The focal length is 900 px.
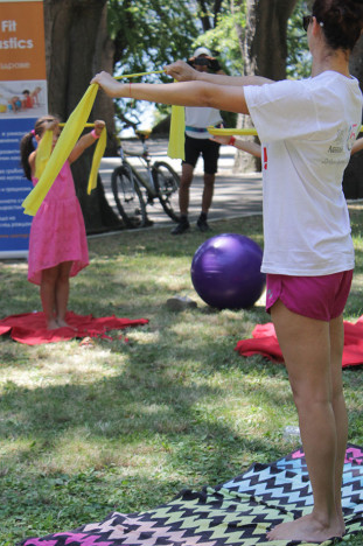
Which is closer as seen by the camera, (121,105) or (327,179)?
(327,179)

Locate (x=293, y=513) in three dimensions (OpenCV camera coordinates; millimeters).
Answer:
(485, 1044, 3879)

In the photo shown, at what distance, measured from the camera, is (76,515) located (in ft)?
13.1

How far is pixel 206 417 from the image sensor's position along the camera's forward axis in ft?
17.0

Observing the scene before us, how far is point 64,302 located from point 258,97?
4.41 m

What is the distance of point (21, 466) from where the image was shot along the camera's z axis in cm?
453

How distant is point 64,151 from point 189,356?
2711 mm

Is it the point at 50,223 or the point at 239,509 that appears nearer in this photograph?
the point at 239,509

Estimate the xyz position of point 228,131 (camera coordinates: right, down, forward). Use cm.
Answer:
(21, -63, 403)

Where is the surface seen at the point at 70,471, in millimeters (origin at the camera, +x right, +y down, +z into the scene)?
(-550, 987, 4461)

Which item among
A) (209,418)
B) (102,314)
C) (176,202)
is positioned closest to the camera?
(209,418)

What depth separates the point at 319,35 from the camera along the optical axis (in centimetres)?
335

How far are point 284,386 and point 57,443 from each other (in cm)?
158

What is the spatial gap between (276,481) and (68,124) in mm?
1915

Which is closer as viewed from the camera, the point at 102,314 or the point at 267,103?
the point at 267,103

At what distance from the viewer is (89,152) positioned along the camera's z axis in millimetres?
12143

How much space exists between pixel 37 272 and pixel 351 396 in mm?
2879

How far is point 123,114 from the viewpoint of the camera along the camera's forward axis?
4274 centimetres

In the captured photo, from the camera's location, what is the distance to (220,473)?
4399mm

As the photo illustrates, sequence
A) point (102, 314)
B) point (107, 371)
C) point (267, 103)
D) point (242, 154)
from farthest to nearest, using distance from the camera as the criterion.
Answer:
point (242, 154) > point (102, 314) > point (107, 371) > point (267, 103)

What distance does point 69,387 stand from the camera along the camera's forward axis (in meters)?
5.80

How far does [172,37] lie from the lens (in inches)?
1507

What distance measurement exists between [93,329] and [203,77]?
3.98 m
